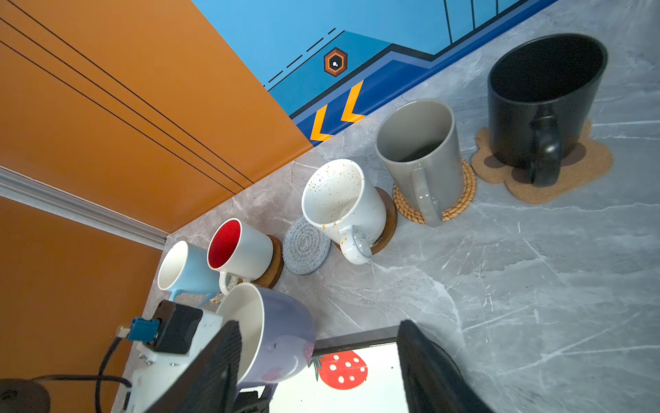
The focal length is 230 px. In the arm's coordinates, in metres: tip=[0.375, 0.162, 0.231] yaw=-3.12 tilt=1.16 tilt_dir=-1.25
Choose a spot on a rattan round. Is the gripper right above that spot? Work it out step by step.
Rattan round: at (470, 188)
Going straight down, the gripper lands at: (435, 355)
Offset right in the image ≈ 0.089 m
Offset up in the image ≈ 0.166 m
Image right, in the arm's axes = (cos(yaw), sin(yaw)) = (cos(-3.12), sin(-3.12)) = (-1.000, -0.022)
Image up, in the arm's axes = (-sin(yaw), cos(yaw)) = (0.022, -1.000)
Move = offset right × image right + offset up × image up = 0.089 × (-1.000, -0.022) + 0.166 × (0.022, -1.000) = (-0.085, -0.168) m
Target = tip + move = (0.375, 0.162) + (-0.085, -0.168) = (0.290, -0.006) m
Length of the move = √((-0.085)² + (-0.168)²) = 0.188 m
Lined up (within 0.02 m)? 0.188 ≥ 0.02, so no
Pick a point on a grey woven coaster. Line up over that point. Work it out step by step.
Grey woven coaster: at (306, 246)
Going straight down, the gripper lands at: (435, 355)
Offset right in the image ≈ -0.169 m
Offset up in the image ≈ 0.155 m
Image right, in the arm's axes = (cos(yaw), sin(yaw)) = (cos(-3.12), sin(-3.12)) = (-1.000, -0.022)
Image up, in the arm's axes = (-sin(yaw), cos(yaw)) = (0.022, -1.000)
Move = offset right × image right + offset up × image up = -0.169 × (-1.000, -0.022) + 0.155 × (0.022, -1.000) = (0.172, -0.151) m
Target = tip + move = (0.375, 0.162) + (0.172, -0.151) = (0.547, 0.011) m
Length of the move = √(0.172² + (-0.151)²) = 0.229 m
Already lined up (within 0.02 m)? 0.229 ≥ 0.02, so no
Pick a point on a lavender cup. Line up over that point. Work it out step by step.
Lavender cup: at (275, 336)
Going straight down, the gripper lands at: (435, 355)
Offset right in the image ≈ -0.114 m
Offset up in the image ≈ 0.014 m
Image right, in the arm's axes = (cos(yaw), sin(yaw)) = (cos(-3.12), sin(-3.12)) = (-1.000, -0.022)
Image up, in the arm's axes = (-sin(yaw), cos(yaw)) = (0.022, -1.000)
Move = offset right × image right + offset up × image up = -0.114 × (-1.000, -0.022) + 0.014 × (0.022, -1.000) = (0.114, -0.011) m
Target = tip + move = (0.375, 0.162) + (0.114, -0.011) = (0.489, 0.151) m
Length of the move = √(0.114² + (-0.011)²) = 0.115 m
Already lined up (within 0.02 m)? 0.115 ≥ 0.02, so no
